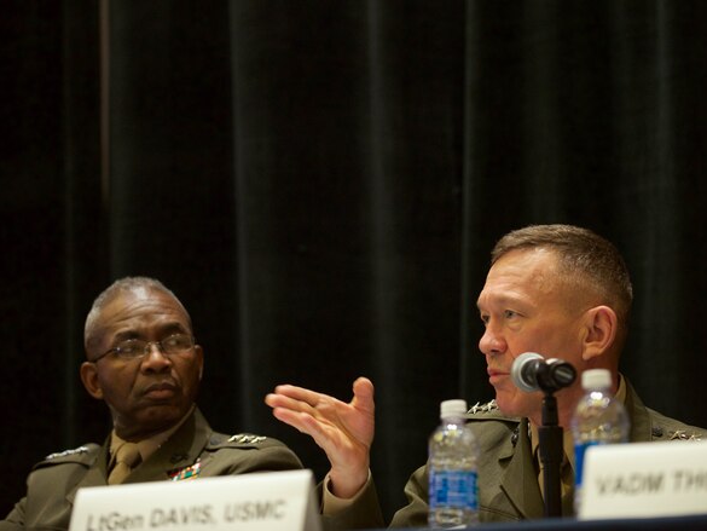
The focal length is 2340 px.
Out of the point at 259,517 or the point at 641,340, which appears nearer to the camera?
the point at 259,517

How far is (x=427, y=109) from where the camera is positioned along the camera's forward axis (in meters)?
7.20

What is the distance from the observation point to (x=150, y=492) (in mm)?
3732

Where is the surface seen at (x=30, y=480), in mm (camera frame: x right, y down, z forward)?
(-967, 644, 7004)

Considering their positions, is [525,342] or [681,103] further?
[681,103]

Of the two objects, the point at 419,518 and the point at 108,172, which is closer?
the point at 419,518

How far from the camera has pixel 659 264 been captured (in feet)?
21.3

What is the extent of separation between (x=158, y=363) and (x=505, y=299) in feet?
5.47

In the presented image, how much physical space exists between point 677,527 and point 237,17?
15.0 ft

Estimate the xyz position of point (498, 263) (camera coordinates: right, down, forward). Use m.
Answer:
(0.36, -0.01, 5.72)

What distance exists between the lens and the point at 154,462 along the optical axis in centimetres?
669

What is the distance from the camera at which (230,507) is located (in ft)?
11.8

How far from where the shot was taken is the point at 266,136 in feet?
23.9

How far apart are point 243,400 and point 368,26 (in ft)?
4.11

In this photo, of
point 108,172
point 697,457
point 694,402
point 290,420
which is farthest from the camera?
point 108,172

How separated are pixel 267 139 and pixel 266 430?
2.96ft

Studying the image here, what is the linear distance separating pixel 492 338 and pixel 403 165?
1754mm

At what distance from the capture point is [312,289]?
283 inches

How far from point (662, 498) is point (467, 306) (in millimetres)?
3514

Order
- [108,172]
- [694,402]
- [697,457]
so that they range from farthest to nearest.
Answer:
[108,172] → [694,402] → [697,457]

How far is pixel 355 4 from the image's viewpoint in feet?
24.3

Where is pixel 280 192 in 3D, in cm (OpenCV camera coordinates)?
(-22, -22, 725)

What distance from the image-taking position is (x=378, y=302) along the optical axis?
7199 mm
